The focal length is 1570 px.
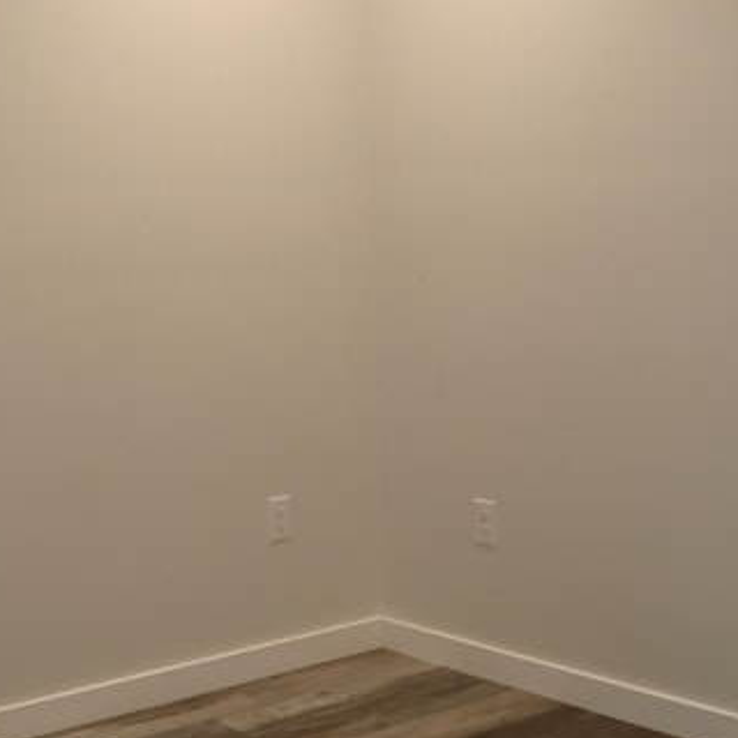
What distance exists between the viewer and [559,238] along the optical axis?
12.5 feet

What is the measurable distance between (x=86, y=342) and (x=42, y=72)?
644 mm

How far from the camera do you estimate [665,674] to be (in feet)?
12.1

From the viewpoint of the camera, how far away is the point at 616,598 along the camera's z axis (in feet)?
12.4

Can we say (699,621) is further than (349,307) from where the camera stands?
No

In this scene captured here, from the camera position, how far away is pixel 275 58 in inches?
160

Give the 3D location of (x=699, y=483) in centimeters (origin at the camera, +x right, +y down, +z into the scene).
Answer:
(74, 25, 357)

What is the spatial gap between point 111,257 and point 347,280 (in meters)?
0.73

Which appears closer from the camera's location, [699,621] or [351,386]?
[699,621]

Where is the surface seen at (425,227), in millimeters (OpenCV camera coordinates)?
(147, -372, 4138)

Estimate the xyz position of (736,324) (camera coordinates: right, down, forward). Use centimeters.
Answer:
(79, -10, 345)

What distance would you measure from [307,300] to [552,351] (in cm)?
69

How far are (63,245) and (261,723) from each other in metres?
1.24

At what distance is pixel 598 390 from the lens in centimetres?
377

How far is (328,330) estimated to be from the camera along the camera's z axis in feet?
13.8

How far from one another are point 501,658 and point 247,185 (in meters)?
1.37

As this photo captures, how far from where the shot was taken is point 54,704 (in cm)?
372

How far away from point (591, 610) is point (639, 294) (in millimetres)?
786

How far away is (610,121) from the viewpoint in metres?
3.66

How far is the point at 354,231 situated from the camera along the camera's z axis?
425 centimetres
